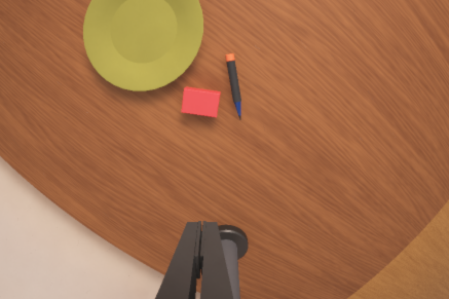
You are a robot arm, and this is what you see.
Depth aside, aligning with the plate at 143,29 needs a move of 11.3 cm to the left and 12.9 cm up.
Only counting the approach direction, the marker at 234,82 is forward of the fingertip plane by 30.1 cm.
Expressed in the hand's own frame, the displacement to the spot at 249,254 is 6.9 cm to the right, 31.8 cm down and 30.9 cm forward.
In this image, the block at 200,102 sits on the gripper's left.
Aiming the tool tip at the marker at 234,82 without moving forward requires 3.3 cm to the right and 4.0 cm up.
